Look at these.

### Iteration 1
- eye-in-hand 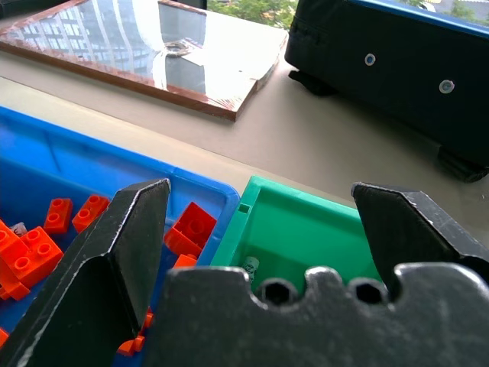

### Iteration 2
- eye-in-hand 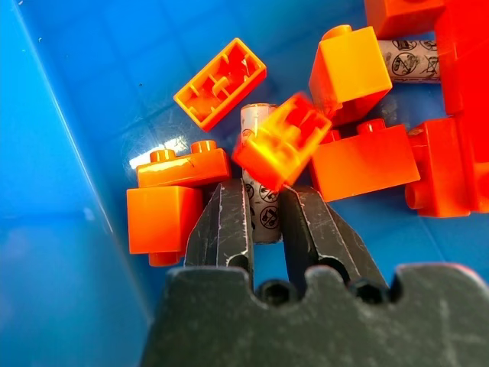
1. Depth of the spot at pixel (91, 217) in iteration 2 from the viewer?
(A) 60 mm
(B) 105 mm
(B) 105 mm
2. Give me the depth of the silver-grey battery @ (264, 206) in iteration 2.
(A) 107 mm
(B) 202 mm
(A) 107 mm
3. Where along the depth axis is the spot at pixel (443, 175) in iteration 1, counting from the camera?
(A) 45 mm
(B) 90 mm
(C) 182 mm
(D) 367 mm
(D) 367 mm
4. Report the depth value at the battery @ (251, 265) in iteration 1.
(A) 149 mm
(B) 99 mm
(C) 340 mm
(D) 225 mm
(D) 225 mm
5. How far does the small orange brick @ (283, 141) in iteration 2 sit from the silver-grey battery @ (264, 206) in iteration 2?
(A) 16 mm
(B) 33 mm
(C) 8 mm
(B) 33 mm
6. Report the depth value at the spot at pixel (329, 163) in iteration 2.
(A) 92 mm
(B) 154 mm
(A) 92 mm
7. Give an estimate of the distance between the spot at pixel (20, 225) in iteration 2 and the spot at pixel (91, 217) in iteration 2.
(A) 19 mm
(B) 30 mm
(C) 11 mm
(B) 30 mm
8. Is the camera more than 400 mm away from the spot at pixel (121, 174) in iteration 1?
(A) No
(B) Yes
(A) No
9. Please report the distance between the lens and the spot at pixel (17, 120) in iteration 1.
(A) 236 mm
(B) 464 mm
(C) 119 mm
(A) 236 mm
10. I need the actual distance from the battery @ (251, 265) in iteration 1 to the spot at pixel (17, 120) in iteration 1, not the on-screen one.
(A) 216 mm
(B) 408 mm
(A) 216 mm
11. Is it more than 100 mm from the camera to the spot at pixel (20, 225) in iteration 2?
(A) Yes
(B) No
(B) No
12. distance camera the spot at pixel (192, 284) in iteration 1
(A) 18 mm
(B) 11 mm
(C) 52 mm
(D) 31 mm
(C) 52 mm
